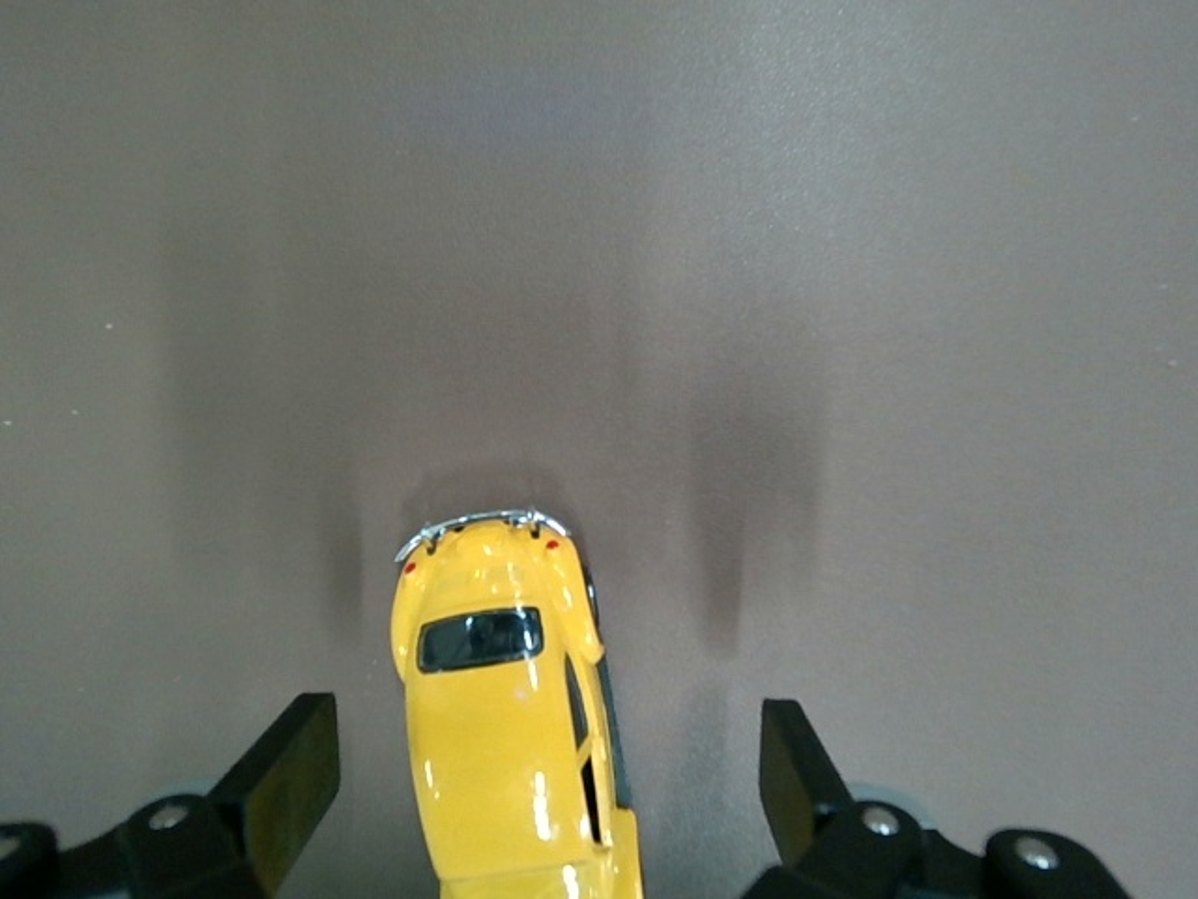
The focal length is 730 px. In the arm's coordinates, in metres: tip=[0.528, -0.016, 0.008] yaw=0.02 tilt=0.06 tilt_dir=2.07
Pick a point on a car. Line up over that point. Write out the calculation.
Car: pixel (496, 645)
Where the gripper would land: (555, 716)
Offset right in the image ≈ -0.011 m
Offset up in the image ≈ 0.022 m
Image right, in the arm's axes = (cos(yaw), sin(yaw)) = (cos(0.02), sin(0.02)) = (1.000, 0.020)
Image up, in the arm's axes = (-sin(yaw), cos(yaw)) = (-0.020, 1.000)
Move = offset right · image right + offset up · image up = -0.011 · (1.000, 0.020) + 0.022 · (-0.020, 1.000) = (-0.011, 0.022) m
New position = tip + move = (0.528, -0.016) + (-0.011, 0.022) = (0.517, 0.006) m
Distance to move = √((-0.011)² + 0.022²) = 0.025 m
Already lined up (within 0.02 m)? 0.025 ≥ 0.02, so no
